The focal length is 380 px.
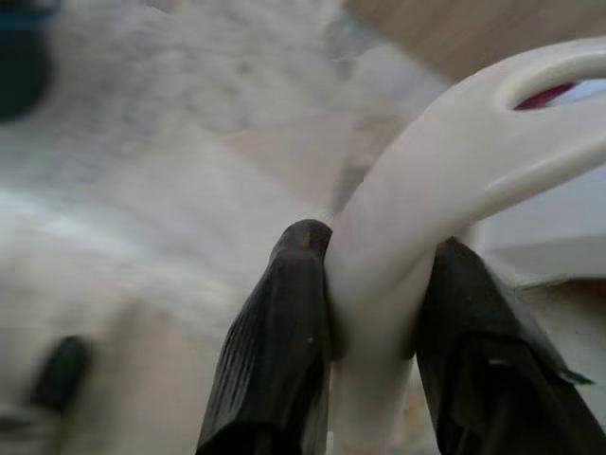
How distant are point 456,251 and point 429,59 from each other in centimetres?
92.9

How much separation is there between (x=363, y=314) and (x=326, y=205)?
73.8 centimetres

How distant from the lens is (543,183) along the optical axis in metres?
0.064

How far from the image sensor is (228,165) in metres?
0.756

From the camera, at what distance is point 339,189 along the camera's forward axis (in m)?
0.816

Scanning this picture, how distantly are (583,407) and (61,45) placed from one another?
99.3 centimetres

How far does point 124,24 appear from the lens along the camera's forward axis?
31.01 inches

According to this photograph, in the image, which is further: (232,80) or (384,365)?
(232,80)

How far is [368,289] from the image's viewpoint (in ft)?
0.209

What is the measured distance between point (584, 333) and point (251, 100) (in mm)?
1004

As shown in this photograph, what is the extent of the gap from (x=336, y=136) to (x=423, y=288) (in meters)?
0.789

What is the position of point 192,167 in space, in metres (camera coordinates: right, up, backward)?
(-0.219, 0.108, -0.747)

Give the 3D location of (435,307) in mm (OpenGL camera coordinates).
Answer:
(21, -14, -63)

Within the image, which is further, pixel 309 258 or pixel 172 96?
pixel 172 96

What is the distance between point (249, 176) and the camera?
76.2 centimetres

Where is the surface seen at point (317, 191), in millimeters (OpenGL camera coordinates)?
(25, 66, -800)

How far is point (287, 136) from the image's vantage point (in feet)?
2.594

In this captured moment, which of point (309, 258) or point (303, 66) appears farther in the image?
point (303, 66)

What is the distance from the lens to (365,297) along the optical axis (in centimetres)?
6.5

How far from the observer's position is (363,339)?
72mm

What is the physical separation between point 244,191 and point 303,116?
0.673ft
